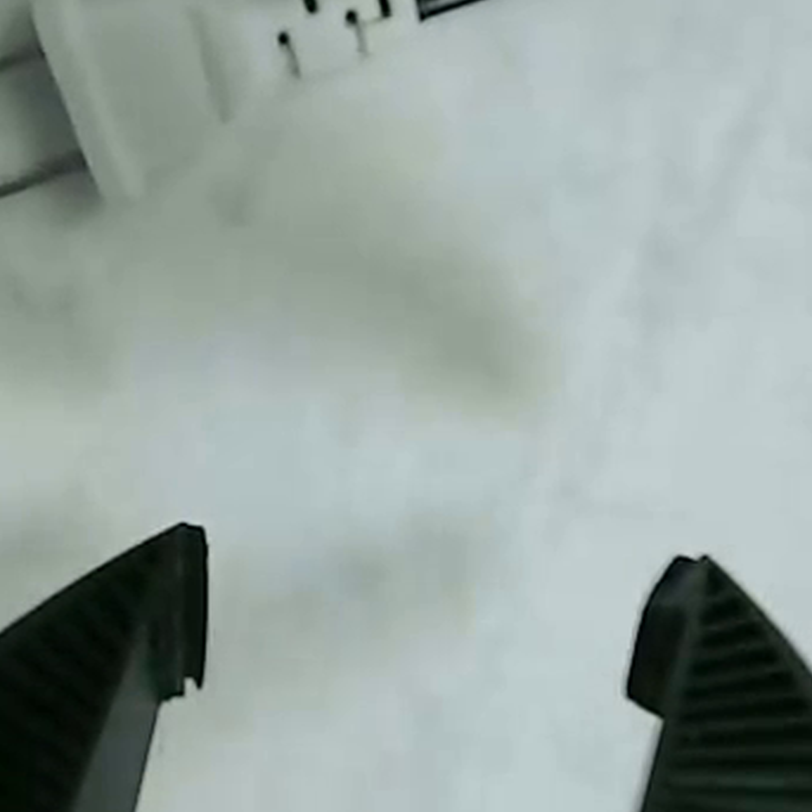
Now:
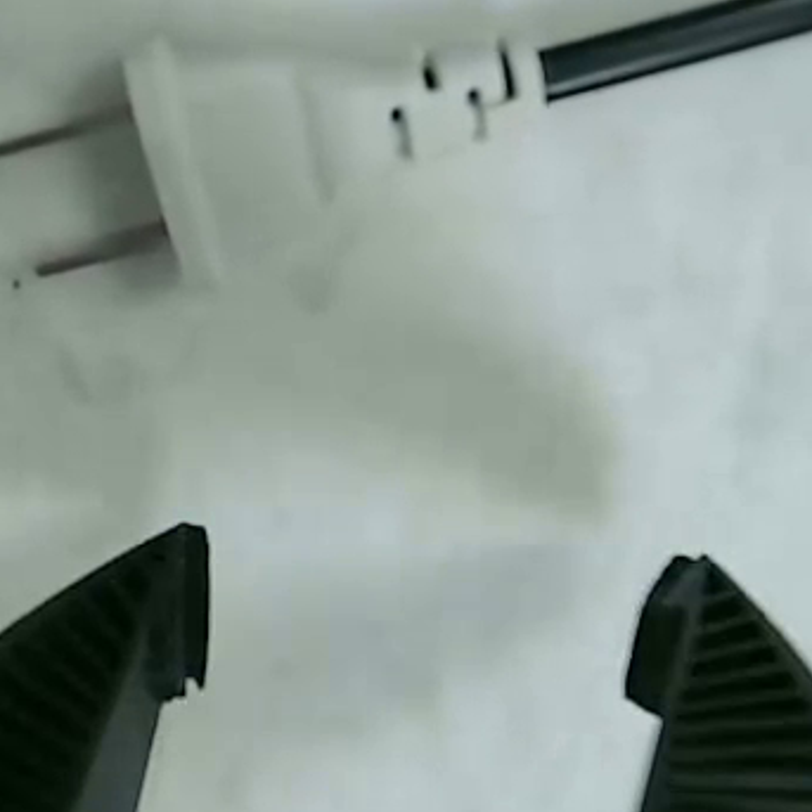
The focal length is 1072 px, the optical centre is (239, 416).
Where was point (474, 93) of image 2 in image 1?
[352, 14]
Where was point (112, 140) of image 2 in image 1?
[33, 74]
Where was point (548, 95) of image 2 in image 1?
[421, 13]
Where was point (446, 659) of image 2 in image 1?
[384, 549]
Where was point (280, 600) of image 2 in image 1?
[227, 498]
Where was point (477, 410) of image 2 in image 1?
[392, 314]
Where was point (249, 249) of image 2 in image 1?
[158, 170]
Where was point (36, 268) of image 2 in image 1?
out of view
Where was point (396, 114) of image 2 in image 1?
[282, 38]
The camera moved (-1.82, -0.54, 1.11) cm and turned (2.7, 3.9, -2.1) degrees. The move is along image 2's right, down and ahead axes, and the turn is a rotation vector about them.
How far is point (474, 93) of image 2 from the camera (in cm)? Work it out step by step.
Same point in image 1: (352, 14)
Lens distortion: small
With the camera's turn undone = (352, 14) rotated by (-2.7, -3.9, 2.1) degrees = (291, 76)
Disparity in x = 291 - 474 = -183 px
Pixels from centre = 291 - 239 = 52 px
Depth = (focal length * move right - pixels from centre * move ahead) / disparity = (1072 * (-1.82) - 52 * 1.11) / (-183) = (-1951.04 - 57.72) / (-183) = -2008.76 / (-183) = 11.0 cm
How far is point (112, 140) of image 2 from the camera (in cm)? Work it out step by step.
Same point in image 1: (33, 74)
Lens distortion: small
With the camera's turn undone = (33, 74) rotated by (-2.7, -3.9, 2.1) degrees = (-28, 116)
Disparity in x = -28 - 112 = -140 px
Pixels from centre = -28 - 239 = -267 px
Depth = (focal length * move right - pixels from centre * move ahead) / disparity = (1072 * (-1.82) - (-267) * 1.11) / (-140) = (-1951.04 - (-296.37)) / (-140) = -1654.67 / (-140) = 11.8 cm
